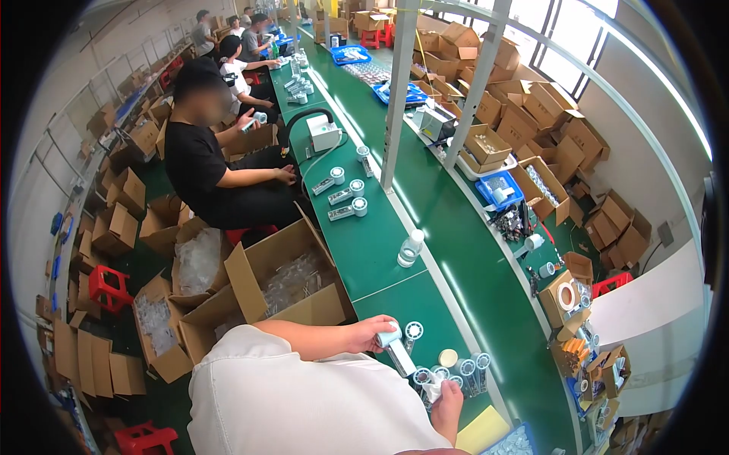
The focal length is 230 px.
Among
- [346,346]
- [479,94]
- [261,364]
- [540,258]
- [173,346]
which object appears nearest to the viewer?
[261,364]

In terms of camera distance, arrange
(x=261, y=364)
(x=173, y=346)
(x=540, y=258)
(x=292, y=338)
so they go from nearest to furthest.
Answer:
(x=261, y=364), (x=292, y=338), (x=540, y=258), (x=173, y=346)

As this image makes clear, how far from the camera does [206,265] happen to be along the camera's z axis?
1291 millimetres

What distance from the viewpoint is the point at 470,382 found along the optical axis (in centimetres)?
60.6

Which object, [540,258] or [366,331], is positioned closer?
[366,331]

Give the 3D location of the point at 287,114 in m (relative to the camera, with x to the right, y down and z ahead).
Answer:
(-0.483, -0.743, 1.288)

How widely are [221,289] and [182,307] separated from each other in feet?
1.09

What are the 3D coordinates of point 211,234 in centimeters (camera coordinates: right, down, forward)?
(-109.7, 1.9, 141.8)

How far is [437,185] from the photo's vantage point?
126.7 cm

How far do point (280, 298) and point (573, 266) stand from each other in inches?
90.89

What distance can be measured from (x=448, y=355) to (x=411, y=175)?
1.23 metres

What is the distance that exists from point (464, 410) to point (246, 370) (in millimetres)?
810

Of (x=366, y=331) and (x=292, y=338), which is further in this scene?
(x=366, y=331)

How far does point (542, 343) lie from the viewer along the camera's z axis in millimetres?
735

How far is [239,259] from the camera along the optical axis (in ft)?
3.02

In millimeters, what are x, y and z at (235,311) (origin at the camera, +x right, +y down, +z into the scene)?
(-881, 551, 1359)

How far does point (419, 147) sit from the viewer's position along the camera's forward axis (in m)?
1.24

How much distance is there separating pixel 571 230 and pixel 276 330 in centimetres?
301.8

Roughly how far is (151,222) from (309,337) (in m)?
1.87

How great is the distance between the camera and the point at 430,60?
3.14 metres

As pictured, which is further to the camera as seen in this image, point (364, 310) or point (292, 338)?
point (364, 310)

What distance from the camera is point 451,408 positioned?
1.352 ft

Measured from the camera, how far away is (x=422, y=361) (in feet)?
2.19
